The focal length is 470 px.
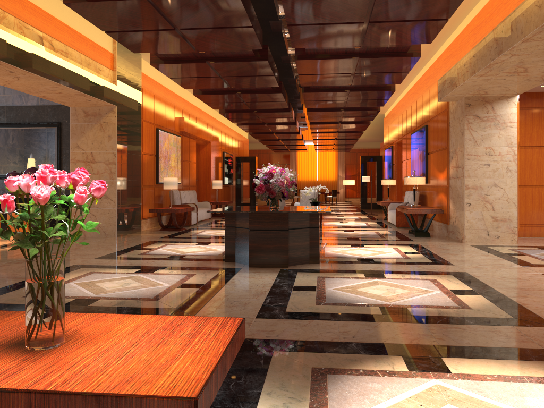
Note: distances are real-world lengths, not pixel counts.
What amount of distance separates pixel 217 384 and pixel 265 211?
462cm

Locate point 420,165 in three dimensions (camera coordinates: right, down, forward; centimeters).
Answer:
(387, -51, 1228)

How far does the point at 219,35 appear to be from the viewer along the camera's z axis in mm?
6921

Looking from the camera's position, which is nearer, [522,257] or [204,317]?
[204,317]

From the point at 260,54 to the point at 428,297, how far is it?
543 cm

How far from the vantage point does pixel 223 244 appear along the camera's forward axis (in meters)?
8.57

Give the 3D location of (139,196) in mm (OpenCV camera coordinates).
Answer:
(-3100, 274, 11054)

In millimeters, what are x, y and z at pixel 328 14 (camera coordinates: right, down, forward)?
(732, -2206, 6088)

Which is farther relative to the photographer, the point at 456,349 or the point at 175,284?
the point at 175,284

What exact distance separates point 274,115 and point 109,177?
6.23 m

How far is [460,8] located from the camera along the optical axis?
826 centimetres

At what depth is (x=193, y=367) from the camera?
4.45 feet

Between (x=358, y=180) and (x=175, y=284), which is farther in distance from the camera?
(x=358, y=180)

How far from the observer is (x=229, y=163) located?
21561mm

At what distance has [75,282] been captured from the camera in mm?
5190

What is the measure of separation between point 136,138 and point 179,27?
15.7 ft

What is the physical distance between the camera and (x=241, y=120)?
52.2ft

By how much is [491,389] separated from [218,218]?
13688 mm

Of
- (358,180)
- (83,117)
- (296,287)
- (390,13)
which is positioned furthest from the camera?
(358,180)

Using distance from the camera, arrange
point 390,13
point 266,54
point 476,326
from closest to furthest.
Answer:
point 476,326, point 390,13, point 266,54

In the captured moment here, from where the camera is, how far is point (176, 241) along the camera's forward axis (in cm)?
898

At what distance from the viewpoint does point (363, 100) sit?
1211 centimetres

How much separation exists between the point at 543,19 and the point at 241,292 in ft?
13.7
